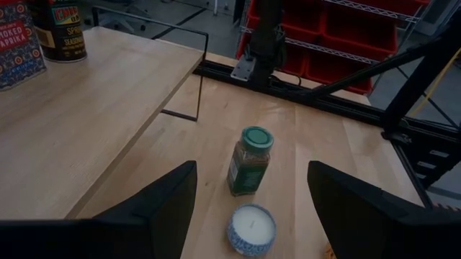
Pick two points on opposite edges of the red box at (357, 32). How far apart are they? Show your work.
Physical size ~ 56.6 cm
Opposite edges: (322, 23), (396, 42)
Apparent size = sqrt((396 - 322)**2 + (42 - 23)**2) = 76 px
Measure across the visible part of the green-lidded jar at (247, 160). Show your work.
Physical size ~ 5.0 cm
Opposite edges: (232, 157), (266, 166)
Apparent size = sqrt((266 - 232)**2 + (166 - 157)**2) = 35 px
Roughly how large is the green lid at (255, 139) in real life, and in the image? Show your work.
Physical size ~ 4.4 cm
Opposite edges: (241, 139), (273, 139)
Apparent size = 273 - 241 = 32 px
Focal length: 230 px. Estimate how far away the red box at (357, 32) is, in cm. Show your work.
Depth = focal length * physical size / apparent size = 230 * 56.6 / 76 = 171.3 cm
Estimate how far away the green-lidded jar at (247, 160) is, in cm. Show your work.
Depth = focal length * physical size / apparent size = 230 * 5.0 / 35 = 32.9 cm
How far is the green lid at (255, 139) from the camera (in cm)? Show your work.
Depth = focal length * physical size / apparent size = 230 * 4.4 / 32 = 31.6 cm
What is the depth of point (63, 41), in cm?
27.6
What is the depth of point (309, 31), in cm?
177.2
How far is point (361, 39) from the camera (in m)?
1.821
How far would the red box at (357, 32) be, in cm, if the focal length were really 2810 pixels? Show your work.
Depth = focal length * physical size / apparent size = 2810 * 56.6 / 76 = 2092.7 cm
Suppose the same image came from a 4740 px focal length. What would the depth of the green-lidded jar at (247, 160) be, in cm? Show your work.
Depth = focal length * physical size / apparent size = 4740 * 5.0 / 35 = 677.1 cm
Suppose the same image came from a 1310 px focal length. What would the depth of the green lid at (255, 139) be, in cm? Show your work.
Depth = focal length * physical size / apparent size = 1310 * 4.4 / 32 = 180.1 cm
